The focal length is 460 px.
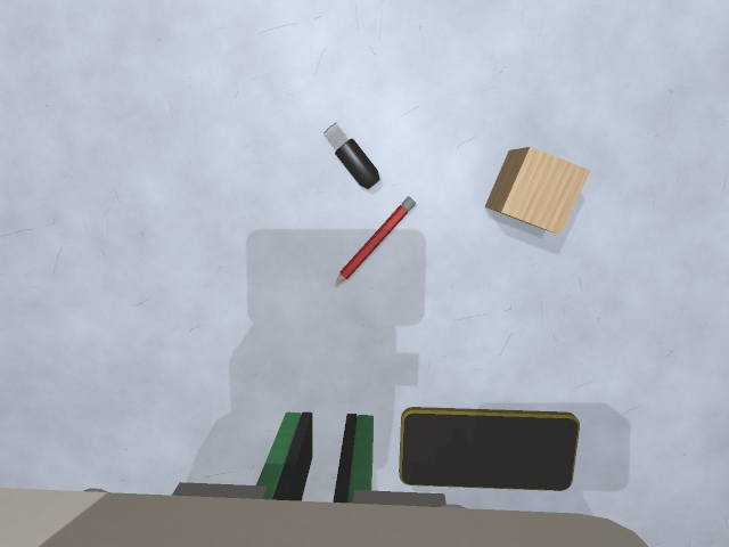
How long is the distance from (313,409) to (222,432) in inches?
3.13

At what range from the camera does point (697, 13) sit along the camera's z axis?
0.306 meters

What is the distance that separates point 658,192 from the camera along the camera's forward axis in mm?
331

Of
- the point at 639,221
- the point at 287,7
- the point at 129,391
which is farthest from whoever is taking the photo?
the point at 129,391

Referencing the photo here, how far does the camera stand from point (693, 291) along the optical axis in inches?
13.61

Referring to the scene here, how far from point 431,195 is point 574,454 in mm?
236

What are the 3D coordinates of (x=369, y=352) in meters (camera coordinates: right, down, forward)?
(0.004, 0.062, 0.364)

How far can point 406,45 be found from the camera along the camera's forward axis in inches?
12.42

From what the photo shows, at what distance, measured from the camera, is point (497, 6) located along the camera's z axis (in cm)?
30.9

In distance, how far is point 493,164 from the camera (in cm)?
33.0

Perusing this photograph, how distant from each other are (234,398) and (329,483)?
0.358 ft

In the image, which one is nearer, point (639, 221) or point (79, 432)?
point (639, 221)

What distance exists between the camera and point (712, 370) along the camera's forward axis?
35.9cm

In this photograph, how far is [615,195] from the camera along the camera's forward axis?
0.333 meters

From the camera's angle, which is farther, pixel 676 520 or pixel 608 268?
pixel 676 520

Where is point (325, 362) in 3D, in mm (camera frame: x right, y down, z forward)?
(-31, 71, 367)

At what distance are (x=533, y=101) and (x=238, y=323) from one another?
27.1 centimetres
